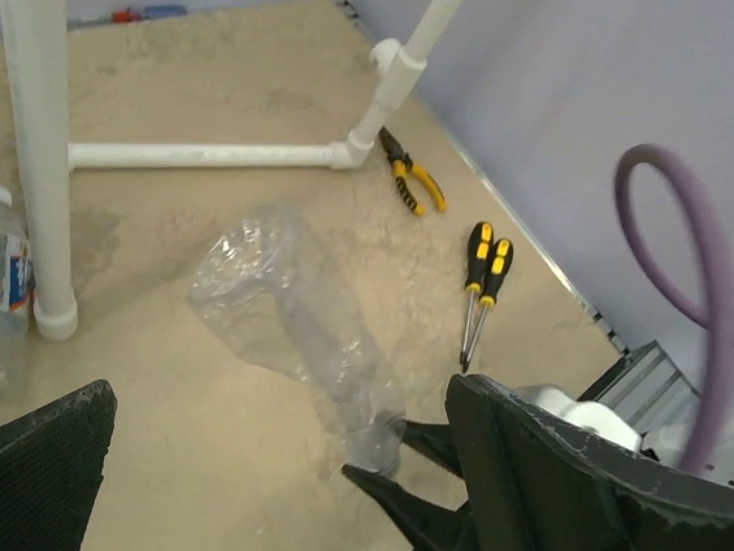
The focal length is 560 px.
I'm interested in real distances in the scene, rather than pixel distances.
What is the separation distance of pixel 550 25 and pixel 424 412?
1.686ft

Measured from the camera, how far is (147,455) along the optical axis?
463 millimetres

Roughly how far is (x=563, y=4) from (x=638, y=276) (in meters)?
0.361

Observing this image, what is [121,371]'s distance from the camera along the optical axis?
1.602 feet

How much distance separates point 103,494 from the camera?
435 millimetres

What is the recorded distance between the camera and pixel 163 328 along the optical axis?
52.5 centimetres

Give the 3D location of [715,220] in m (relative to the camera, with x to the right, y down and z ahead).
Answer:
(0.388, -0.061, 0.655)

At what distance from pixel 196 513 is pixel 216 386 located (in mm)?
115

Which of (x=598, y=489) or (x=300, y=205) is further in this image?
(x=300, y=205)

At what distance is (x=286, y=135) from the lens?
0.716 metres

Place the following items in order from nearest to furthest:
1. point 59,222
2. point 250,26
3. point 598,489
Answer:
point 598,489, point 59,222, point 250,26

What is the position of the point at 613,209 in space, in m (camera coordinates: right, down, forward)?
(0.324, -0.086, 0.765)

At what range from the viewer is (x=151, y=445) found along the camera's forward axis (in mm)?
469

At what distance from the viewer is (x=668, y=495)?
0.241ft

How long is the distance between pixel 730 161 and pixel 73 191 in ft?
2.325

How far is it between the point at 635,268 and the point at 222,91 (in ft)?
1.939

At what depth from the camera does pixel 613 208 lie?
0.764m

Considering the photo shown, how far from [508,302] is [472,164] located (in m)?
0.228

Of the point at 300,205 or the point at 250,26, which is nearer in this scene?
the point at 300,205

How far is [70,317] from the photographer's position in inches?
17.68

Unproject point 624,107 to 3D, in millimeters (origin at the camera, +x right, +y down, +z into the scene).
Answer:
(310, -204, 707)

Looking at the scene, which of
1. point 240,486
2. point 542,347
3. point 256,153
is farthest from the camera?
point 542,347

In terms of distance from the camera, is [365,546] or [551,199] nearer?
[365,546]
